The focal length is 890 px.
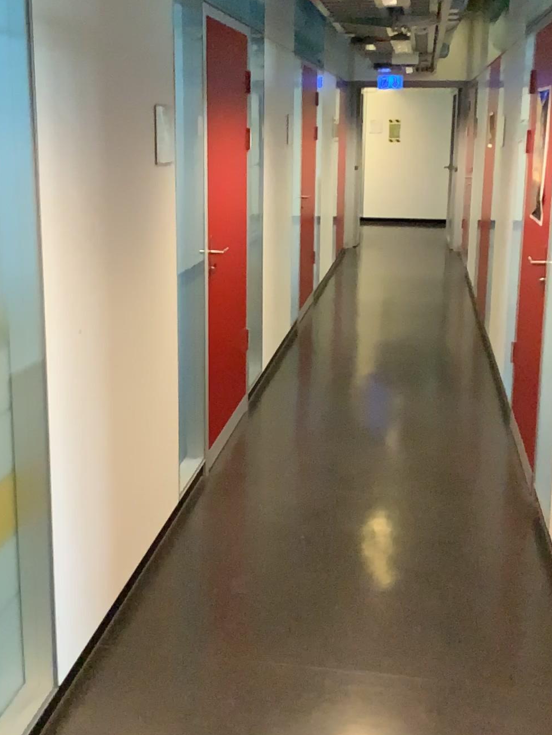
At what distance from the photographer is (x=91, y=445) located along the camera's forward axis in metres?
2.77

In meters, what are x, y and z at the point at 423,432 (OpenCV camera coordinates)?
(0.79, 0.35, 4.82)

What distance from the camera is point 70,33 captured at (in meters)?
2.36

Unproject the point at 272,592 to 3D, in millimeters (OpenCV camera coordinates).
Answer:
(-14, 798, 3255)

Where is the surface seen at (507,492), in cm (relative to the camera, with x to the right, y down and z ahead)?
(105, 56, 412)

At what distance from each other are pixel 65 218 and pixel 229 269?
239 cm

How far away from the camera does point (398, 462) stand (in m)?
4.42

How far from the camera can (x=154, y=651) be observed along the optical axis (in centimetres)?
290

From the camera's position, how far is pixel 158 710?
2.62 metres

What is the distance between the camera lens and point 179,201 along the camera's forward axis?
3780 mm

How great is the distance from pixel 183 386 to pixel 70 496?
1.42 metres

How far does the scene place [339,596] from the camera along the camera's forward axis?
3224 mm

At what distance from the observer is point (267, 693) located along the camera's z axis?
2696 mm

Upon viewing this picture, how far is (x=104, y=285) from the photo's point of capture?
2743 mm

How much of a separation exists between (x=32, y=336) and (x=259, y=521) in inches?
70.6
